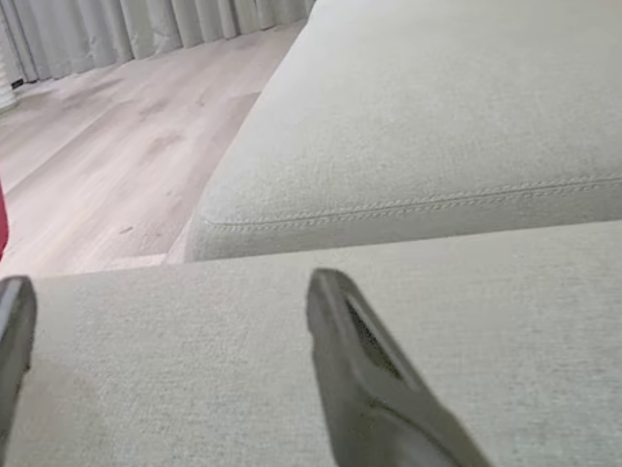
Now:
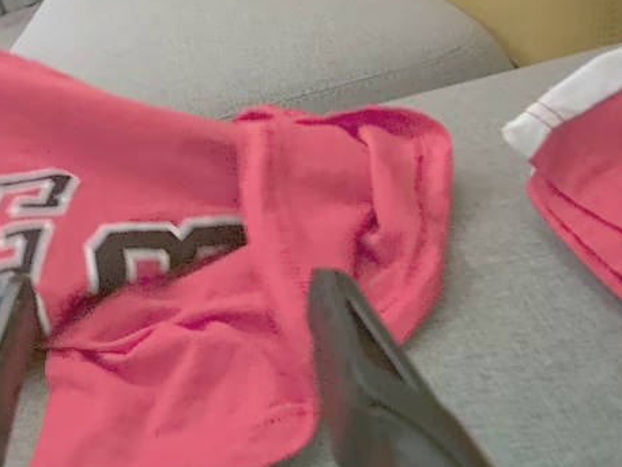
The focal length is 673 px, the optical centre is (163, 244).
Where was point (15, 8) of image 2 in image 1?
[251, 31]
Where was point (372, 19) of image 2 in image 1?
out of view
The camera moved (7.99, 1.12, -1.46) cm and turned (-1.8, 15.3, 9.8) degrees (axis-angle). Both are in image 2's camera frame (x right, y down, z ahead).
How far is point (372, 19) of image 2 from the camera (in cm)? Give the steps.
Same point in image 1: out of view, so can't triangulate
Estimated depth ≈ 60.7 cm
